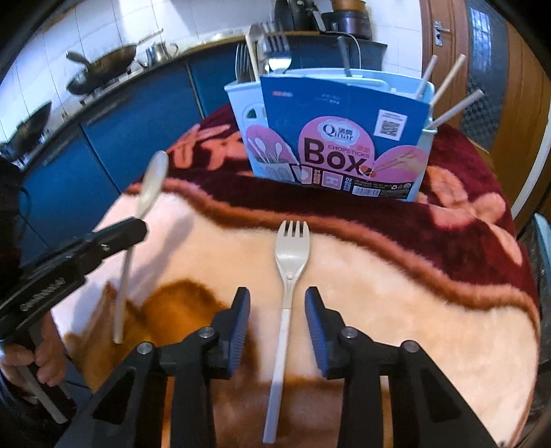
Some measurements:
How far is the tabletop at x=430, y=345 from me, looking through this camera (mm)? Approximately 99 mm.
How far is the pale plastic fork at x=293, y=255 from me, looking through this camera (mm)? Approximately 152 mm.
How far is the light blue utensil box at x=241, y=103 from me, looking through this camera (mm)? Approximately 164 mm.
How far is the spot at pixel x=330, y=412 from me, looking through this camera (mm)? Approximately 89 mm.
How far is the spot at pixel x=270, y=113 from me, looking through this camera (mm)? Approximately 146 mm.
